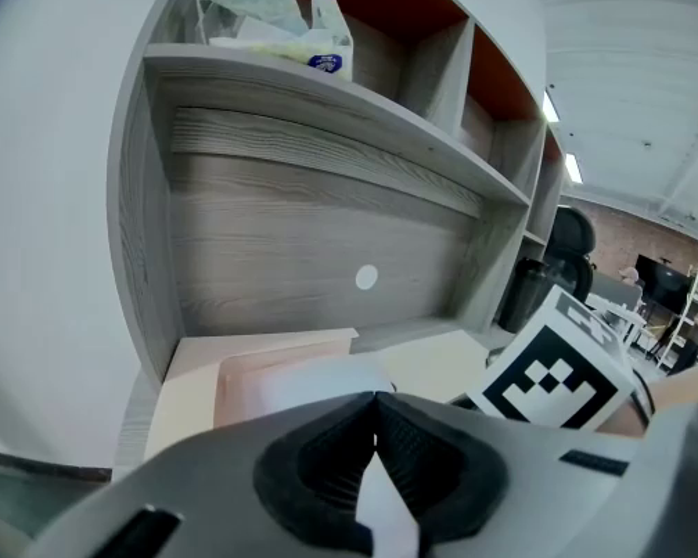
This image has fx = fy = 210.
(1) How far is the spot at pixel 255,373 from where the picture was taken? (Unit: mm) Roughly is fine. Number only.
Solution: 238
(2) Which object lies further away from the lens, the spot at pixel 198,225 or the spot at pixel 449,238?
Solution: spot at pixel 449,238
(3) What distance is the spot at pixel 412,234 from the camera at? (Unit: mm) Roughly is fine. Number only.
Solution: 398
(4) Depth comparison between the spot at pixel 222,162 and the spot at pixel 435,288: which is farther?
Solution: spot at pixel 435,288
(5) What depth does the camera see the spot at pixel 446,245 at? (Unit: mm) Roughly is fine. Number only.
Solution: 455
